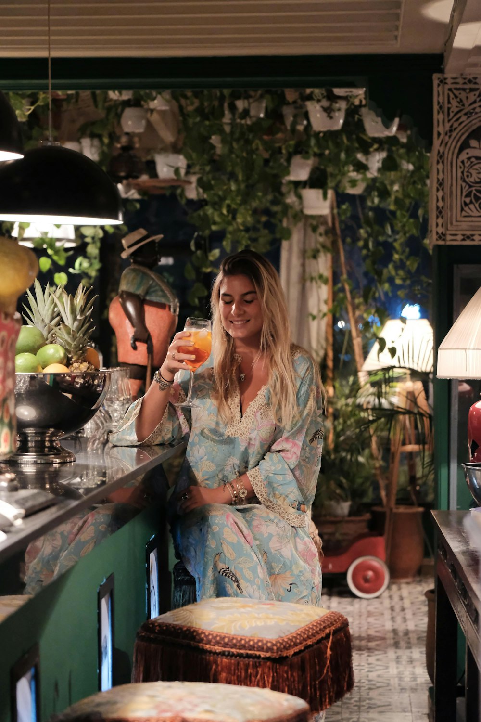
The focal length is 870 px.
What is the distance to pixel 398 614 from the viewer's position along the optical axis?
514 centimetres

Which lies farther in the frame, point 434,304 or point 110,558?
point 434,304

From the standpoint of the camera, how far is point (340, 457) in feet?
20.6

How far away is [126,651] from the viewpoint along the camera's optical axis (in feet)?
9.18

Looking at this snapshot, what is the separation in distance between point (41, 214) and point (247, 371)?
936 mm

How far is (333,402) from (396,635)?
2.47 m

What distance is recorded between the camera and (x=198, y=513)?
282 cm

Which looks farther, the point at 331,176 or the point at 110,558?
the point at 331,176

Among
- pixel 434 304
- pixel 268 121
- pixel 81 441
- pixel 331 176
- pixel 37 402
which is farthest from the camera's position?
pixel 331 176

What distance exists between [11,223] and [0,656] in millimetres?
5179

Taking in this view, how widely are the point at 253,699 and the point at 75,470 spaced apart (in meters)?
0.98

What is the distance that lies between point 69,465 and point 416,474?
488 cm

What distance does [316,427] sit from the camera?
3.12 metres

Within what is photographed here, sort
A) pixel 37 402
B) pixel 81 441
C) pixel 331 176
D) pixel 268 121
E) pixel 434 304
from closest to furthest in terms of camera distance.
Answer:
pixel 37 402 < pixel 81 441 < pixel 434 304 < pixel 268 121 < pixel 331 176

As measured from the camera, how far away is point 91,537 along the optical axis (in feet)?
6.71

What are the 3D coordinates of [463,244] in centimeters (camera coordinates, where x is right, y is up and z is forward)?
(91, 48, 356)

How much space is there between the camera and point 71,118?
20.5ft

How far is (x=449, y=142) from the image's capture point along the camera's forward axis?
3.54 m

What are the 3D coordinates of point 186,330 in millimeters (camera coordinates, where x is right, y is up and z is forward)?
(-170, 97, 2762)

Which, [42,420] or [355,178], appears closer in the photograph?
[42,420]

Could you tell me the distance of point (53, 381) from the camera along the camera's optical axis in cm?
225

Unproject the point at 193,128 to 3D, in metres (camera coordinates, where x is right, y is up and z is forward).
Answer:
(-0.28, 1.36, 5.11)

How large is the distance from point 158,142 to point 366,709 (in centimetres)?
464
